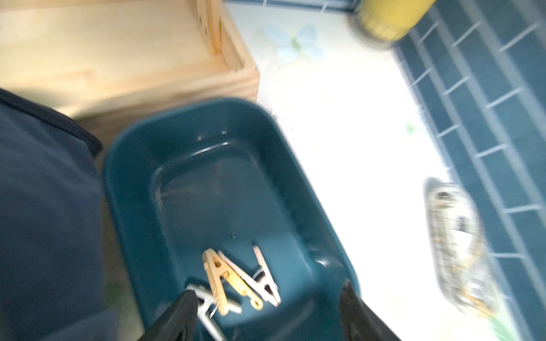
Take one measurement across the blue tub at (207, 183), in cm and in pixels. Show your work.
Physical span ≈ 16.5 cm
Opposite edges: (126, 262), (320, 206)
Apparent span = √((320 - 126)² + (262 - 206)²) = 202 px
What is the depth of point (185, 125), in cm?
20.3
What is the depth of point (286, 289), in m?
0.214
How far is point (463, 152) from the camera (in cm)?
34.8
